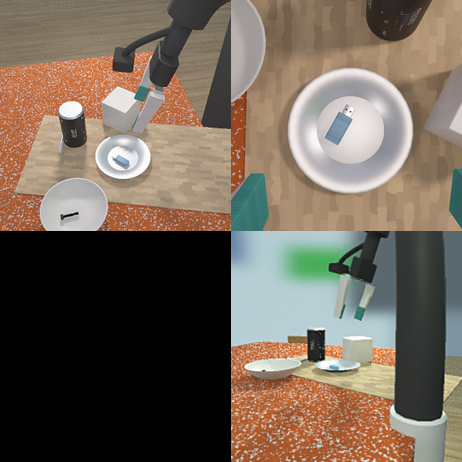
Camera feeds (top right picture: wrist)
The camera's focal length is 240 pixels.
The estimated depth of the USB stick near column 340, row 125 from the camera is 283 mm.
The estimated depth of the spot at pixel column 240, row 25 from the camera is 303 mm.
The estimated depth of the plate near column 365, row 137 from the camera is 291 mm.
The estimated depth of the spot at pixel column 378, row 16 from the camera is 247 mm.
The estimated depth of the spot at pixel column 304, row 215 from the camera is 294 mm.
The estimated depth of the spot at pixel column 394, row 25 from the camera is 250 mm.
